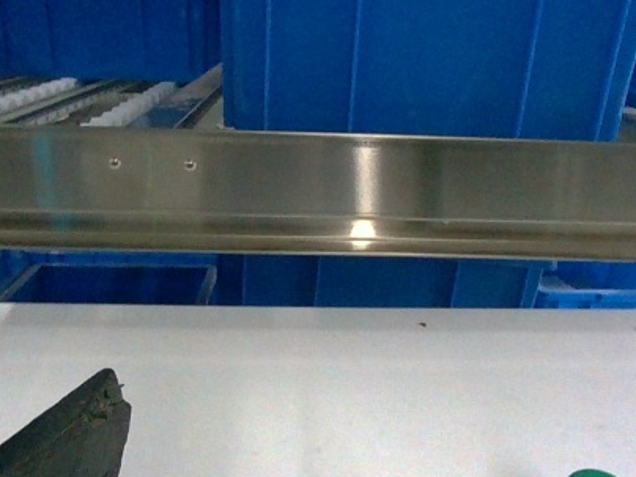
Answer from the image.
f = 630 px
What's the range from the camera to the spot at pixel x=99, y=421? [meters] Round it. Approximately 0.09 m.
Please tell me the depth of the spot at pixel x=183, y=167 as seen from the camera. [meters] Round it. Depth: 0.47 m.
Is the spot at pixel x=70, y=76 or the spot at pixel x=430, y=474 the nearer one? The spot at pixel x=430, y=474, by the look of it.
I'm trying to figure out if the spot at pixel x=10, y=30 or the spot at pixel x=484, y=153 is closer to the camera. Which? The spot at pixel x=484, y=153, by the look of it.
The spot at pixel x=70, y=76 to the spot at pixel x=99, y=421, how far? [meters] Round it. It comes to 0.96 m.
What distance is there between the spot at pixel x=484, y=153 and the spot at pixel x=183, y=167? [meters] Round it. Just about 0.22 m.
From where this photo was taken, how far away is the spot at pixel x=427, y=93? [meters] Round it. Maybe 0.49 m.
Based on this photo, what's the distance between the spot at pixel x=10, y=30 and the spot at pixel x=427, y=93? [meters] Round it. 0.71 m or so.
